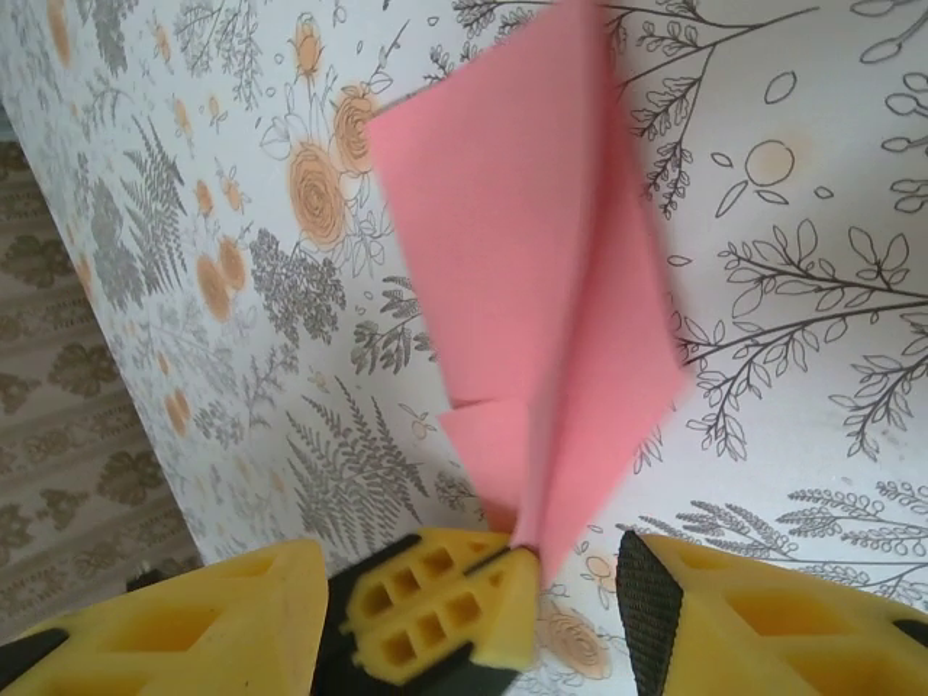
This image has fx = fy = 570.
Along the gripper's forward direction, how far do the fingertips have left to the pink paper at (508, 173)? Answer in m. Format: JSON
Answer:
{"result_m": 0.095}
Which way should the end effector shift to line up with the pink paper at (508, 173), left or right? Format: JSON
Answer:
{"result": "right"}
